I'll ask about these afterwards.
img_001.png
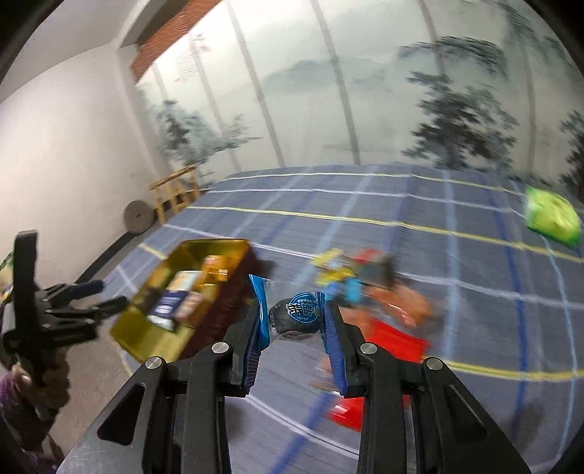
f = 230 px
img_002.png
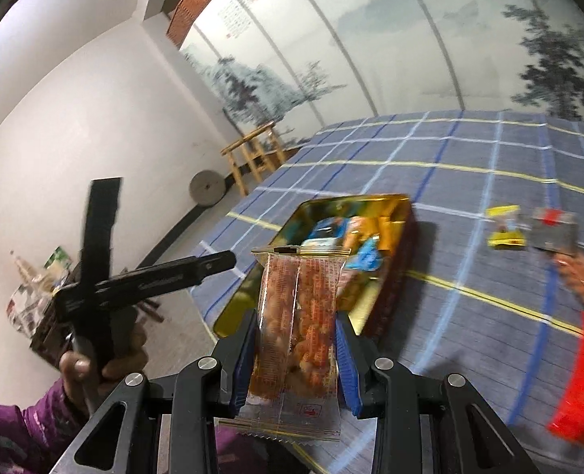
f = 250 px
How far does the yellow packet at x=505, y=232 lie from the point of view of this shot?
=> 19.4 centimeters
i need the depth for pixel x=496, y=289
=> 17.8 centimeters
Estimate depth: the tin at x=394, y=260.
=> 22.3 centimeters
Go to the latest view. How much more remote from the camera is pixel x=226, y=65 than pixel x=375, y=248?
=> 134.9 centimeters
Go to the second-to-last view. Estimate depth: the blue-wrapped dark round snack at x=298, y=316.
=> 10.6 centimeters
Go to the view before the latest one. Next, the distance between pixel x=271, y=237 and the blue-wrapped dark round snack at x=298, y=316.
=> 32.6 centimeters
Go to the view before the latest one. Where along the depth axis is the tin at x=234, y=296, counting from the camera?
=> 29.5 centimeters
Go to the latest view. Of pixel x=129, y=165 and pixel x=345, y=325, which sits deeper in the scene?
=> pixel x=129, y=165
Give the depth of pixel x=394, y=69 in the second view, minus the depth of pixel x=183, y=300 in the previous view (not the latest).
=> 59.9 centimeters
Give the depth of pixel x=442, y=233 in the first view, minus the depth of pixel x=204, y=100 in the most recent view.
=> -251.2 centimeters
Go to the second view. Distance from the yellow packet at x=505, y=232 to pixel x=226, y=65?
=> 212.7 centimeters
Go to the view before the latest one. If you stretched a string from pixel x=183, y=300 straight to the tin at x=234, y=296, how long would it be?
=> 10.0 centimeters
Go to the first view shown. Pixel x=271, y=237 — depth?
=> 42.5 centimeters
